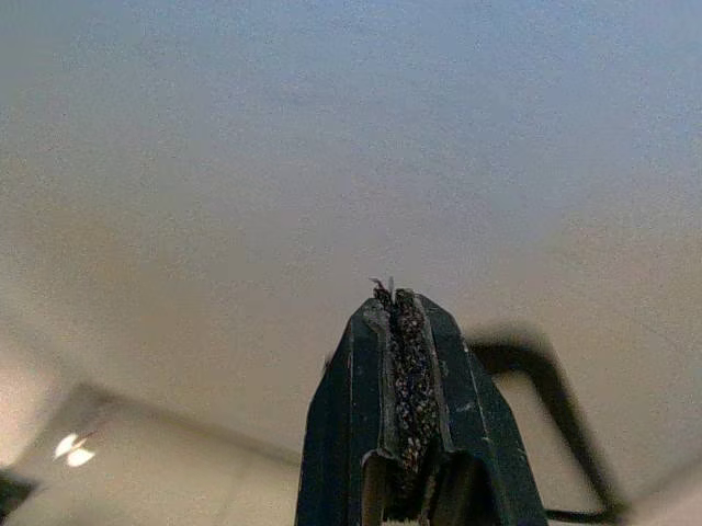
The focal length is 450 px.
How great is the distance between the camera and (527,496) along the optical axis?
6.4 centimetres

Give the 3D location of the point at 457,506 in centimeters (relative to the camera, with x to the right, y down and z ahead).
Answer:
(1.7, 3.9, 6.9)

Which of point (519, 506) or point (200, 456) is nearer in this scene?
point (519, 506)

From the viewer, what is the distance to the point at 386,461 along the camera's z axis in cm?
6.6

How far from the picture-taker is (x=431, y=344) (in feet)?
0.28

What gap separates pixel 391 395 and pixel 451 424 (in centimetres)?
1.1

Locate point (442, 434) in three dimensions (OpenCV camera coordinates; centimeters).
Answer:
(1.4, 2.7, 6.9)

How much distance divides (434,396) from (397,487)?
0.050 feet

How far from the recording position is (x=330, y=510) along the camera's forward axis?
0.06 metres

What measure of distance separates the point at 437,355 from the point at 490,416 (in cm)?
1.4

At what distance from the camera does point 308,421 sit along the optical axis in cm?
7.4

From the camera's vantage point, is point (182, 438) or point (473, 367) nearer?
point (473, 367)

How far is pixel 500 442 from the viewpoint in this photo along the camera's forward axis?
0.07m

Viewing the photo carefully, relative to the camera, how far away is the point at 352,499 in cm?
6.1

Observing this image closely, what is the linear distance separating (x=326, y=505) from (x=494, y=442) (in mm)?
27

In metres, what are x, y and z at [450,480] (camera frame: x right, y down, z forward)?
(0.015, 0.035, 0.069)

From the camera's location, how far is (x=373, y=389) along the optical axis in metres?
0.07

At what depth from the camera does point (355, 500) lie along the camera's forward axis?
6.1 centimetres

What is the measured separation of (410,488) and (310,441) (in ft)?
0.06

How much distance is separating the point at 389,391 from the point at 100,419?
0.95m
